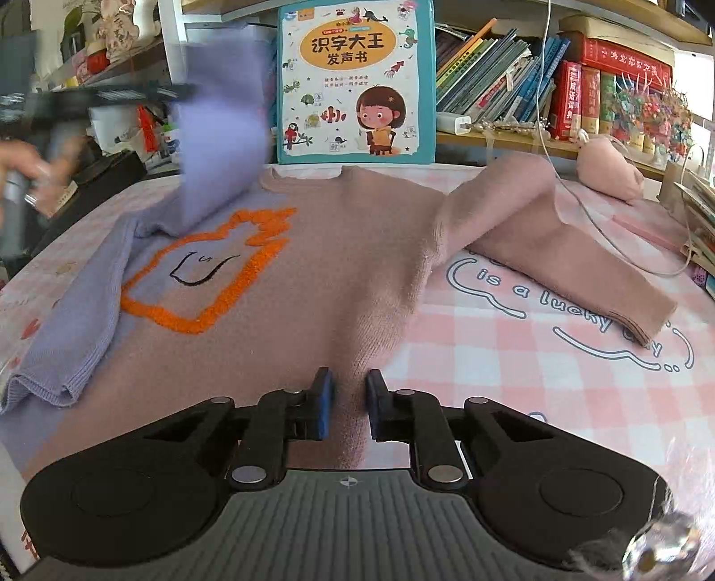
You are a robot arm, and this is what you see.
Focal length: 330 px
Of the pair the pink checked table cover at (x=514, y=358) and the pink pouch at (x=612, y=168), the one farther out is the pink pouch.
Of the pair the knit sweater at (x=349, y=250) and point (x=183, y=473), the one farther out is the knit sweater at (x=349, y=250).
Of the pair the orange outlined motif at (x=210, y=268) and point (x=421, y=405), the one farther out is the orange outlined motif at (x=210, y=268).
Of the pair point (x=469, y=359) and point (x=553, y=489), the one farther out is point (x=469, y=359).
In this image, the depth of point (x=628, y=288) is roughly 0.184 meters.
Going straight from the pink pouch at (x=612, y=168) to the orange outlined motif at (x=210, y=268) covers 0.489 meters.
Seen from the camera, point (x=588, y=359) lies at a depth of 0.161 meters.
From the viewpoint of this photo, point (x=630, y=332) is 0.169 meters away.
